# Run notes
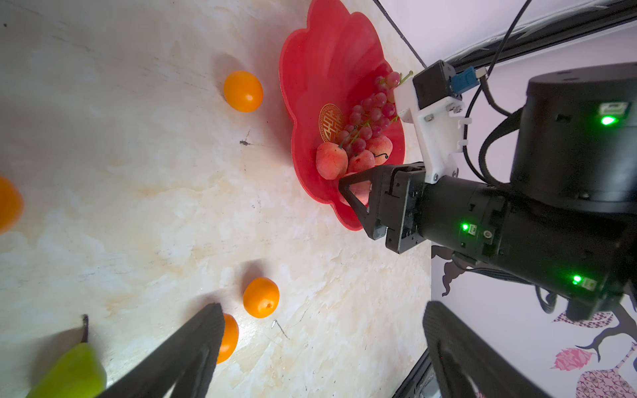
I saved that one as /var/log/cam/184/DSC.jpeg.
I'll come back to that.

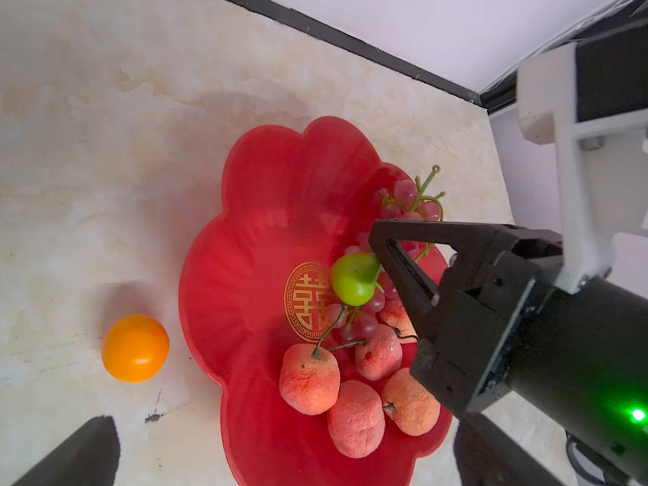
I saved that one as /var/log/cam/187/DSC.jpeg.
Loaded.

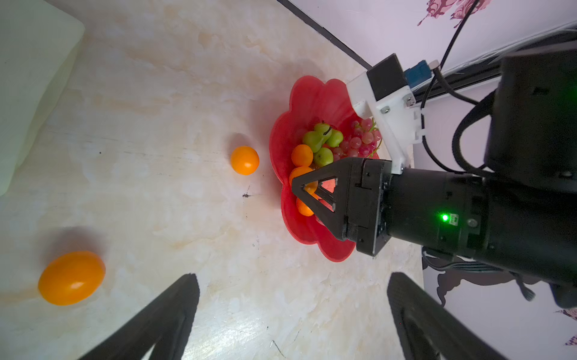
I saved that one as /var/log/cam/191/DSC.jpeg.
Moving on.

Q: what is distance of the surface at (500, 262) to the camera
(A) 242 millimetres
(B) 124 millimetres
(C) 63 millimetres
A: (B) 124 millimetres
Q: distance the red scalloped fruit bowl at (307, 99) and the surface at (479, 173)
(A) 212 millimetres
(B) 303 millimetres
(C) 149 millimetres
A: (A) 212 millimetres
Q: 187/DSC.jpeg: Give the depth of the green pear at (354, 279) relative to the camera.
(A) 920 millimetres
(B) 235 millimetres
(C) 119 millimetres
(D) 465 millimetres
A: (B) 235 millimetres
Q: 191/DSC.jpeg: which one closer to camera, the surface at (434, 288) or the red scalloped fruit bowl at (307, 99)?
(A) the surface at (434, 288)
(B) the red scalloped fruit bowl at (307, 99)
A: (B) the red scalloped fruit bowl at (307, 99)
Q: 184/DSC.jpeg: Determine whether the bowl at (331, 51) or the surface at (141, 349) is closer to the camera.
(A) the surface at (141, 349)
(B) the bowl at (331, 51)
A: (A) the surface at (141, 349)
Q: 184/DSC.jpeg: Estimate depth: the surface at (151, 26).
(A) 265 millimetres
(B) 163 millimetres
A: (B) 163 millimetres
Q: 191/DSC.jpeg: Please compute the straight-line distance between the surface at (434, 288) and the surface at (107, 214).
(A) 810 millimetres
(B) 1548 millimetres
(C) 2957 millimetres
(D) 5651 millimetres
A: (A) 810 millimetres
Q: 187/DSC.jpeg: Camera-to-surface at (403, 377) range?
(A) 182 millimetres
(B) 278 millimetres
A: (B) 278 millimetres
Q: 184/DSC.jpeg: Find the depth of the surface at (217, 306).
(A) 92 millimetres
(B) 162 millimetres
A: (A) 92 millimetres
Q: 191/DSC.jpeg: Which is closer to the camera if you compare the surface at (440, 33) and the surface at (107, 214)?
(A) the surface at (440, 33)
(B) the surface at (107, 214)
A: (B) the surface at (107, 214)
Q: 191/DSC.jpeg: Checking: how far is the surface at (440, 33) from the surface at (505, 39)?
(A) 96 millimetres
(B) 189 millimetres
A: (B) 189 millimetres
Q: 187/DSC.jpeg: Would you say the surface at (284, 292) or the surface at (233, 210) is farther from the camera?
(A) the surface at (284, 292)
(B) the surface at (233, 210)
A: (A) the surface at (284, 292)
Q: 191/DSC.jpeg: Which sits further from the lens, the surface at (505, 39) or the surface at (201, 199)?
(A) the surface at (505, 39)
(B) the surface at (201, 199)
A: (A) the surface at (505, 39)
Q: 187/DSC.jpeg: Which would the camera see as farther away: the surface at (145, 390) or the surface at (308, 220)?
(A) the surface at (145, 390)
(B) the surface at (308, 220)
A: (B) the surface at (308, 220)
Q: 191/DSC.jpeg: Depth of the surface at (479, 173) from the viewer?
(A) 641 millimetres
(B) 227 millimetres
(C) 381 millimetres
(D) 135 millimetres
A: (D) 135 millimetres
